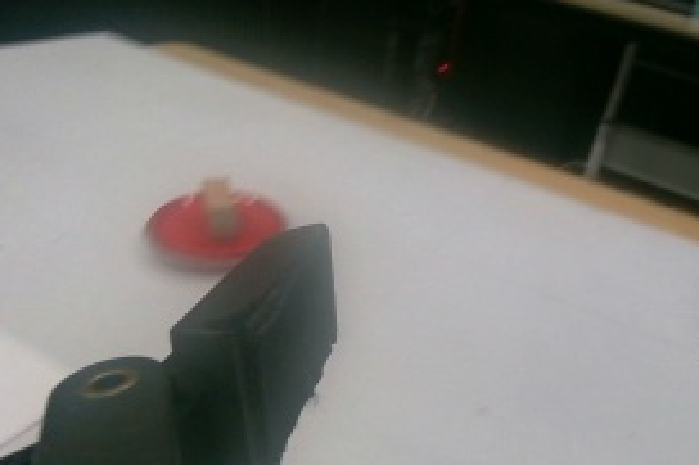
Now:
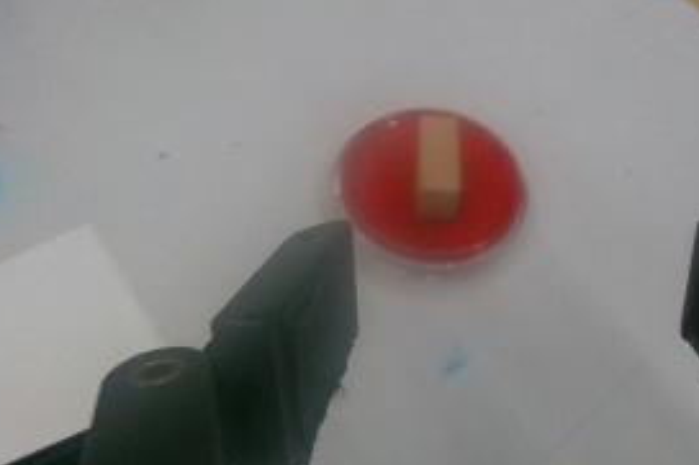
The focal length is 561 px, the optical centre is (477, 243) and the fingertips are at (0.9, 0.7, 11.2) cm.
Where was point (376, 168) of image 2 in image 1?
[183, 223]
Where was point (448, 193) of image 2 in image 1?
[228, 213]
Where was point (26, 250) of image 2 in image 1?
out of view
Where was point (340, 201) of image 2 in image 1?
[158, 254]
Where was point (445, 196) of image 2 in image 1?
[227, 216]
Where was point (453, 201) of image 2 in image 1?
[234, 219]
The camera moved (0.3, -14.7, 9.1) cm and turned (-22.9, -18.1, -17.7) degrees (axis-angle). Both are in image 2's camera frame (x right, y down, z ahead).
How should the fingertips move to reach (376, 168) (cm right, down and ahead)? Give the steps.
Match in image 1: (183, 223)
Lens distortion: small
With the camera's turn undone = (183, 223) rotated by (22.9, 18.1, 17.7) degrees = (415, -68)
Disparity in y = -68 - 168 = -236 px
Pixels from centre = -68 - 243 = -311 px
Depth = (focal length * move down - pixels from centre * move ahead) / disparity = (561 * (-14.7) - (-311) * 9.1) / (-236) = (-8246.7 - (-2830.1)) / (-236) = -5416.6 / (-236) = 23.0 cm
Right of the camera = (x - centre x) * depth / focal length = (376 - 477) * 23.0 / 561 = -4.1 cm
Down from the camera = (y - centre y) * depth / focal length = (168 - 243) * 23.0 / 561 = -3.1 cm
From the fingertips = (right, down, depth) - fingertips = (-4.1, -3.1, 23.0) - (0.9, 0.7, 11.2) = (-5.0, -3.8, 11.8) cm
If I closed now, would that point be between the fingertips? no
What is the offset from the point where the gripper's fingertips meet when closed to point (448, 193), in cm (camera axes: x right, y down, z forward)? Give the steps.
Match in image 1: (228, 213)
Lens distortion: small
With the camera's turn undone = (228, 213) rotated by (22.9, 18.1, 17.7) degrees = (458, -69)
Disparity in y = -69 - 193 = -262 px
Pixels from centre = -69 - 243 = -312 px
Depth = (focal length * move down - pixels from centre * move ahead) / disparity = (561 * (-14.7) - (-312) * 9.1) / (-262) = (-8246.7 - (-2839.2)) / (-262) = -5407.5 / (-262) = 20.6 cm
Right of the camera = (x - centre x) * depth / focal length = (448 - 477) * 20.6 / 561 = -1.1 cm
Down from the camera = (y - centre y) * depth / focal length = (193 - 243) * 20.6 / 561 = -1.8 cm
From the fingertips = (right, down, depth) - fingertips = (-1.1, -1.8, 20.6) - (0.9, 0.7, 11.2) = (-2.0, -2.5, 9.4) cm
If I closed now, would that point be between the fingertips? no
